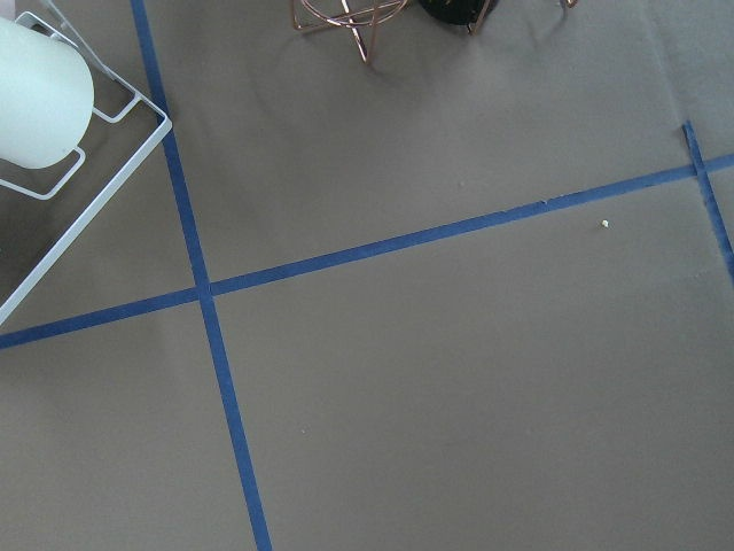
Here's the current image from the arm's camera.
[request] Measure the straight-line distance from the point at 276,175 to the point at 283,209. I need it in centimeters. Reply in plain English.
[reply] A string stretched from the point at 276,175 to the point at 283,209 would measure 2.7 cm.
[request] Quick check: how far is the point at 406,526 from the point at 681,493? I need it in centimeters. Reply in plain English.
[reply] The point at 681,493 lies at a distance from the point at 406,526 of about 21.0 cm.
[request] In this picture, how far from the camera is the point at 406,526? I need it in centimeters. Reply in plain English.
[reply] Relative to the camera, the point at 406,526 sits at a depth of 38.2 cm.
[request] Let me check the distance from the point at 686,441 to the point at 5,435. I need it in centimeters. Reply in plain English.
[reply] The distance from the point at 686,441 to the point at 5,435 is 49.5 cm.
[request] Depth of the point at 276,175 from the viewer? I need it in centimeters. Reply in plain English.
[reply] Measured from the camera, the point at 276,175 is 40.2 cm away.
[request] If I'm looking through this camera, how far away is the point at 5,435? I need it in centimeters. Reply in plain English.
[reply] The distance between the lens and the point at 5,435 is 36.7 cm.
[request] How far away does the point at 686,441 sit from the point where this was shot? I need it in centimeters. Reply in plain English.
[reply] The photo places the point at 686,441 at a depth of 40.5 cm.
